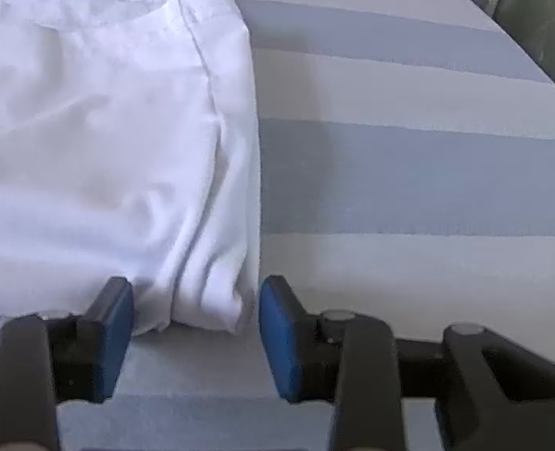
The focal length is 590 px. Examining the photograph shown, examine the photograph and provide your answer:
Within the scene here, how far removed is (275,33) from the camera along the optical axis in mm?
288

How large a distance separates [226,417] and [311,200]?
3.43 inches

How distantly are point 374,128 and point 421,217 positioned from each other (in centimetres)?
5.1

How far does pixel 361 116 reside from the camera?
0.249m

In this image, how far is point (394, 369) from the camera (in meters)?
0.083

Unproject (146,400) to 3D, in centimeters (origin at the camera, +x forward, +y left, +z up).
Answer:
(14.8, 3.4, -4.7)

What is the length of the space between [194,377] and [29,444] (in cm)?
9.3

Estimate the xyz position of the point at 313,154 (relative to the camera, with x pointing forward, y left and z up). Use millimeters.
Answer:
(226, -14, 27)

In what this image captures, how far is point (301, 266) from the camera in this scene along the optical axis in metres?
0.187

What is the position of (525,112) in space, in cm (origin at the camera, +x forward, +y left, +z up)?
(28.2, -13.0, 5.5)

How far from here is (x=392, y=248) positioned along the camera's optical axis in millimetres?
200

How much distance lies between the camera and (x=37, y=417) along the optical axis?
0.065 m

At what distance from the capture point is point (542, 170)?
0.250m

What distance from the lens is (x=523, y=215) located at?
22.6 centimetres

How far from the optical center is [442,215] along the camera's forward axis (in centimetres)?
21.6

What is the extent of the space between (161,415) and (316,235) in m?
0.082

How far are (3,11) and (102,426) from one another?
0.202 m
